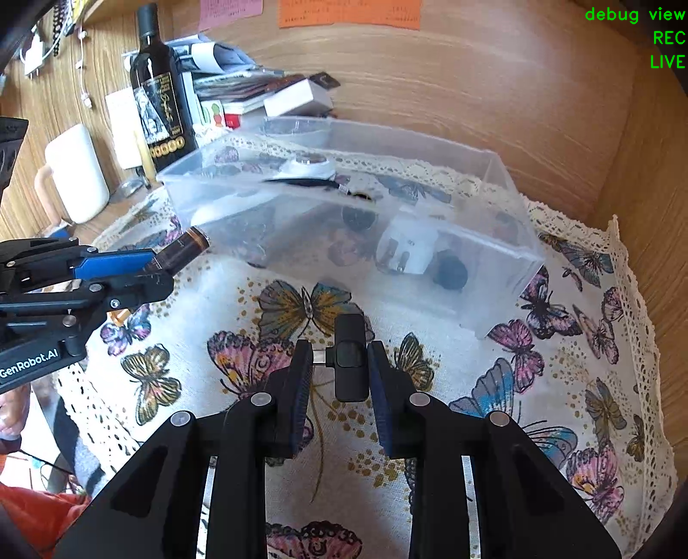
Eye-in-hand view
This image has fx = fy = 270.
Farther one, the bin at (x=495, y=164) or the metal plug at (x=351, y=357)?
the bin
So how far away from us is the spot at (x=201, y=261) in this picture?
19.5 cm
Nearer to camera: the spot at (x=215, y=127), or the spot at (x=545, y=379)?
the spot at (x=545, y=379)
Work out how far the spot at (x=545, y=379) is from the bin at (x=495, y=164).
18.3 cm
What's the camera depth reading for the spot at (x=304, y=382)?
9.5 cm
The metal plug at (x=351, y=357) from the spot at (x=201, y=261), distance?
14.9 cm
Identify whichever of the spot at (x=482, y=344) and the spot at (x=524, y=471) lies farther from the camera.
the spot at (x=482, y=344)
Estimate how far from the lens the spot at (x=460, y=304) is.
14.9 cm
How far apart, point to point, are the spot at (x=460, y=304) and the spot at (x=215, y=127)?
36.5 cm
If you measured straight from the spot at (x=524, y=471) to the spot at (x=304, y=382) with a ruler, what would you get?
8.2 cm
